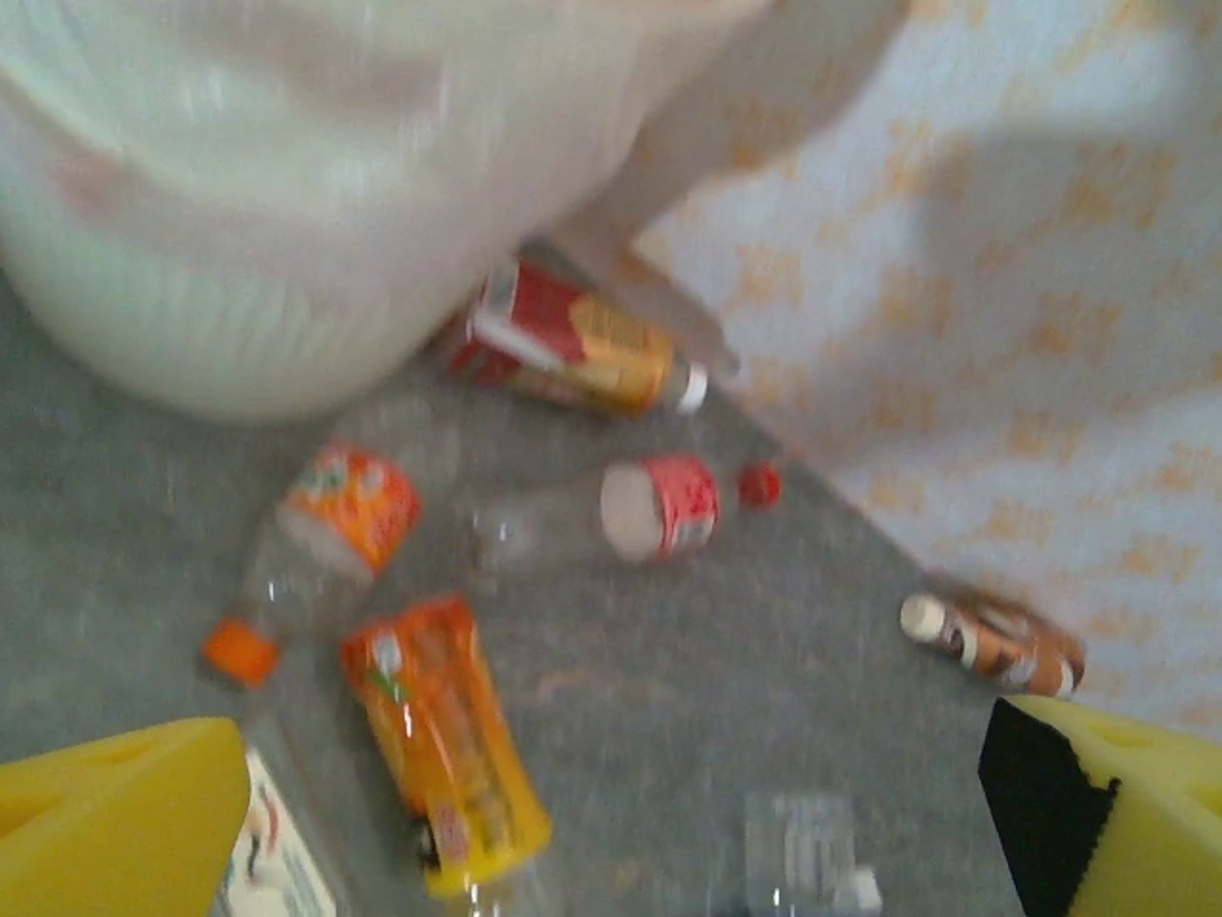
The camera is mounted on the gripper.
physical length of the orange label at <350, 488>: 5.6 cm
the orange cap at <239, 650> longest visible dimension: 3.0 cm
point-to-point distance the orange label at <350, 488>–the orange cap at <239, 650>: 8.5 cm
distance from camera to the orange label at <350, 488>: 35.3 cm
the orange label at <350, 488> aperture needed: 3.9 cm
